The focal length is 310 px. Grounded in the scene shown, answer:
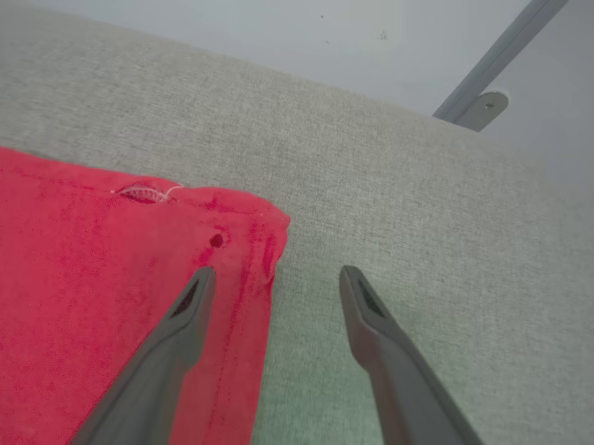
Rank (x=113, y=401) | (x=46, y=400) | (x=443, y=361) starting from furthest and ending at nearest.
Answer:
1. (x=443, y=361)
2. (x=46, y=400)
3. (x=113, y=401)

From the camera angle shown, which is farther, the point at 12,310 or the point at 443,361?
the point at 443,361

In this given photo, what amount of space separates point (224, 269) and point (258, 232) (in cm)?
2.6

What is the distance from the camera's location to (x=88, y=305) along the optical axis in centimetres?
12.4

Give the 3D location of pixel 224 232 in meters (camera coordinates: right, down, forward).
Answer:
(-0.037, 0.005, 0.152)

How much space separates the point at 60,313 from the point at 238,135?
0.430 ft

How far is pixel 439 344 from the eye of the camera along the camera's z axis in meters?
0.162

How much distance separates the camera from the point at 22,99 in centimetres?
15.9

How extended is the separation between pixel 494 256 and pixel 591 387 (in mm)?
87

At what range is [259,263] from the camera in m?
0.150

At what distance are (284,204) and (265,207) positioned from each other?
1.5 centimetres

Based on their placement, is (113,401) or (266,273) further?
(266,273)

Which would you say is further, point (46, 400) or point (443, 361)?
point (443, 361)

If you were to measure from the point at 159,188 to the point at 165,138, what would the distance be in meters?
0.036

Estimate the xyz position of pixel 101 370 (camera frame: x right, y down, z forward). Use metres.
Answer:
(-0.080, 0.061, 0.116)

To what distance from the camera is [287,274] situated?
157 millimetres

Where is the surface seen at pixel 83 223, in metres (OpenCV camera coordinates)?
(-0.103, 0.000, 0.136)

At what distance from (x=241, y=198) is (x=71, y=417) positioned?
11.8 centimetres

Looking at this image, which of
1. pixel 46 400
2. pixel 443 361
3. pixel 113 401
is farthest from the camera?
pixel 443 361

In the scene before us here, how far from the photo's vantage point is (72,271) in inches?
5.01

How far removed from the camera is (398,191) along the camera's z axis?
19.7cm

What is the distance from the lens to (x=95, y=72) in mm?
179

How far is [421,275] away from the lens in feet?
0.576
